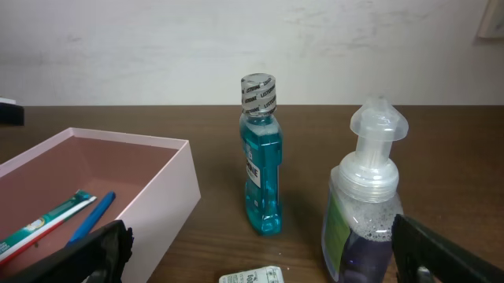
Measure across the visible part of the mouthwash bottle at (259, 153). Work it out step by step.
Real size ≈ 3.5 cm
Opposite edges: (245, 155), (281, 152)
Size in pixels = √((281 - 245)² + (155 - 152)²) = 36 px
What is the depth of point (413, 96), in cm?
57.2
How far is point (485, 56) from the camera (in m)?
0.510
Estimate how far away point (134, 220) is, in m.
0.217
